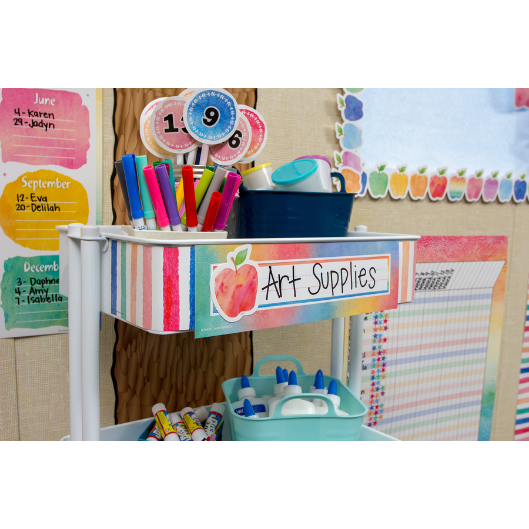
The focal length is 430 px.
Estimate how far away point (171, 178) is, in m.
0.589
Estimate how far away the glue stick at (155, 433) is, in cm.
77.0
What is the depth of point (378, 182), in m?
1.114
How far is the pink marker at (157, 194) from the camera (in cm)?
57.4
